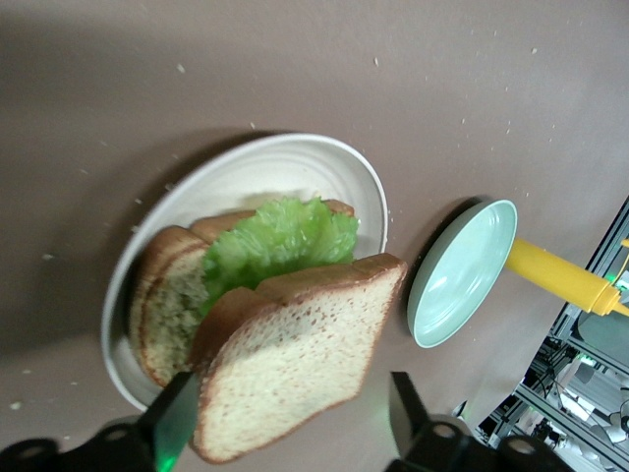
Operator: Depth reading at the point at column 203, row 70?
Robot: Roughly 17.7 cm.
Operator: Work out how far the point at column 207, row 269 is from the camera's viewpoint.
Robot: It's 19.4 cm away.
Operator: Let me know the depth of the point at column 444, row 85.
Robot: The depth is 30.1 cm.
